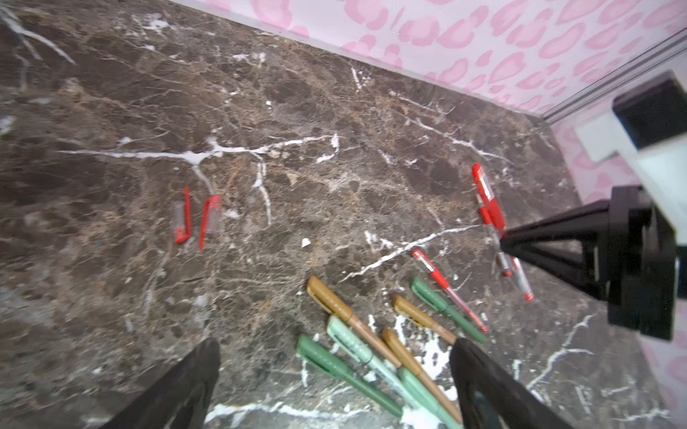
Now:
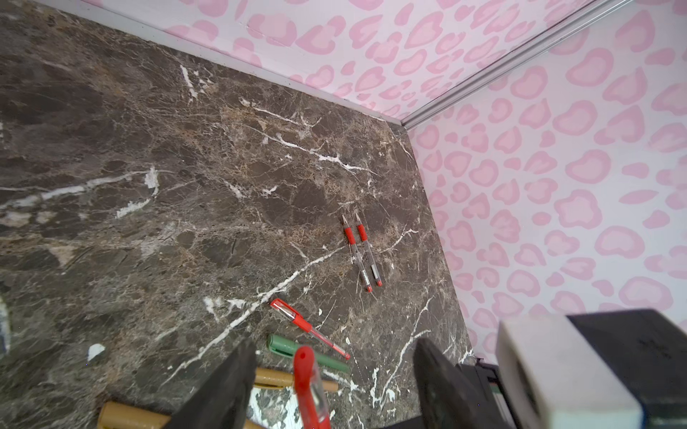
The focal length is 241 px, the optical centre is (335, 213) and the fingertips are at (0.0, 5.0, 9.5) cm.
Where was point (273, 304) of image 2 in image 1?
[414, 253]
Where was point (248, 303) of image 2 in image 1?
[395, 246]
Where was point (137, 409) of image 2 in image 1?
[328, 289]
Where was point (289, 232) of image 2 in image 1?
[427, 199]
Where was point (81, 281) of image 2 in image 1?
[300, 197]
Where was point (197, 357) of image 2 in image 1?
[360, 272]
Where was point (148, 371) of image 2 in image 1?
[331, 269]
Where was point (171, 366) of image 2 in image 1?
[344, 272]
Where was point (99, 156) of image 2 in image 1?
[309, 123]
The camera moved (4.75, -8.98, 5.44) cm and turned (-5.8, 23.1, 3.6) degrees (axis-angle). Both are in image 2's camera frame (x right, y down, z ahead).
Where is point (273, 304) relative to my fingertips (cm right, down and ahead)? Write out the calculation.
Same point in image 1: (414, 253)
Lens distortion: small
Without the rotation = (414, 253) rotated by (5.8, -23.1, -3.6) degrees = (315, 225)
Disparity in y = 225 - 304 = -79 px
Pixels from centre = 225 - 213 = 12 px
Depth = (focal length × move down - pixels from centre × move ahead) / disparity = (241 × (-8.98) - 12 × 5.44) / (-79) = (-2164.18 - 65.28) / (-79) = -2229.46 / (-79) = 28.2 cm
Right of the camera ≈ -7.3 cm
Down from the camera ≈ 9.9 cm
From the fingertips = (right, down, depth) - fingertips = (-7.3, 9.9, 28.2) - (0.0, 5.0, 9.5) = (-7.3, 4.9, 18.7) cm
Between the fingers? no
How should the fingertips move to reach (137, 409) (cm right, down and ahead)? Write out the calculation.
Same point in image 1: (328, 289)
Lens distortion: small
Without the rotation = (328, 289) rotated by (5.8, -23.1, -3.6) degrees = (230, 272)
Disparity in y = 272 - 409 = -137 px
Pixels from centre = 272 - 213 = 59 px
Depth = (focal length × move down - pixels from centre × move ahead) / disparity = (241 × (-8.98) - 59 × 5.44) / (-137) = (-2164.18 - 320.96) / (-137) = -2485.14 / (-137) = 18.1 cm
Right of the camera ≈ -15.0 cm
Down from the camera ≈ 13.9 cm
From the fingertips = (right, down, depth) - fingertips = (-15.0, 13.9, 18.1) - (0.0, 5.0, 9.5) = (-15.0, 8.9, 8.6) cm
Between the fingers? no
